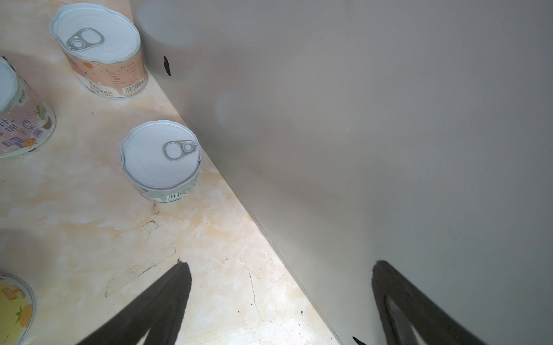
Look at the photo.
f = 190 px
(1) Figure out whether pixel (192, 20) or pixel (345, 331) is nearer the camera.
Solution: Pixel (345, 331) and pixel (192, 20) differ in depth, and the closer of them is pixel (192, 20).
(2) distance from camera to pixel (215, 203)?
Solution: From where the picture was taken, pixel (215, 203) is about 26.6 cm away.
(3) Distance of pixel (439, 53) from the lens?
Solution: The image puts pixel (439, 53) at a depth of 6.4 cm.
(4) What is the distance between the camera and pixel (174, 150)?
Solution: The image puts pixel (174, 150) at a depth of 20.8 cm.
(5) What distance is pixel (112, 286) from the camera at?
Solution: The distance from the camera to pixel (112, 286) comes out to 19.8 cm.
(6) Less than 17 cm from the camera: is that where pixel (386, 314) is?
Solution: Yes.
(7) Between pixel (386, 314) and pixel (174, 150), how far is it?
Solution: In the real scene, pixel (174, 150) and pixel (386, 314) are separated by 21.5 cm, point to point.
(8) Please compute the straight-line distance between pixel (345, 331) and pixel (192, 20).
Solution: Taking depth into account, pixel (345, 331) and pixel (192, 20) are 34.7 cm apart.
